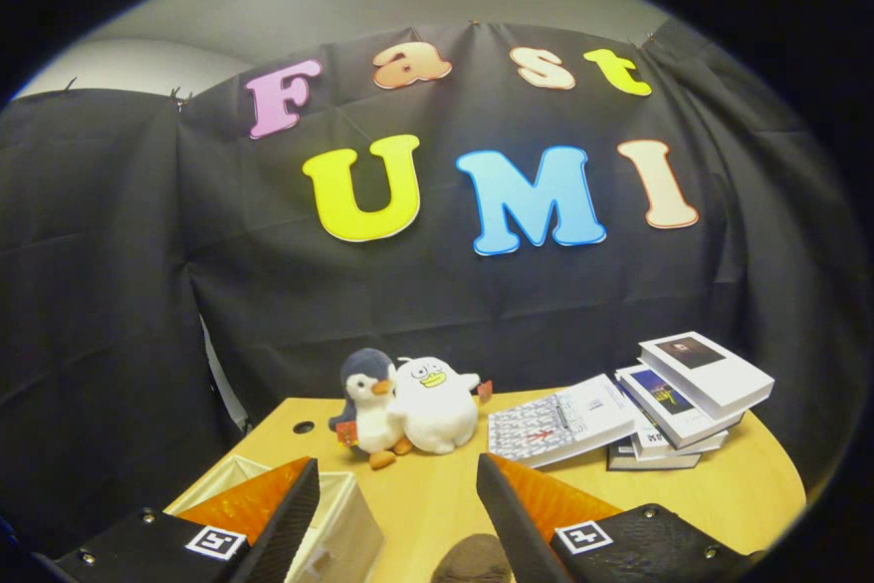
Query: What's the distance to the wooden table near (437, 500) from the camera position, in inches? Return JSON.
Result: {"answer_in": 17.7}
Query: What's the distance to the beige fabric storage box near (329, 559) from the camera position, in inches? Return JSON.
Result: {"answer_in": 9.7}
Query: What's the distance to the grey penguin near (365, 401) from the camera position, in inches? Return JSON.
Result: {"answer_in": 22.1}
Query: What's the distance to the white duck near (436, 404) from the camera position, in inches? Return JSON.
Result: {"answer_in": 21.9}
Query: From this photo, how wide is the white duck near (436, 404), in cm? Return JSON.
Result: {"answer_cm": 16.0}
